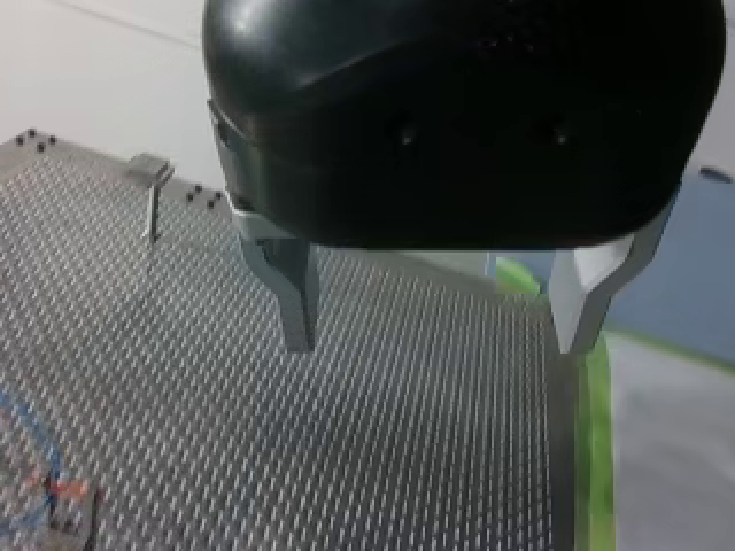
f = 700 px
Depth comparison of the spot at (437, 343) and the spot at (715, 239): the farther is the spot at (715, 239).
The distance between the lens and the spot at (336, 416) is 697 millimetres.
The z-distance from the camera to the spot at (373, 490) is 635 millimetres.
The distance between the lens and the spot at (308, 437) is 668 millimetres.
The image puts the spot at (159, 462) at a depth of 603 millimetres.
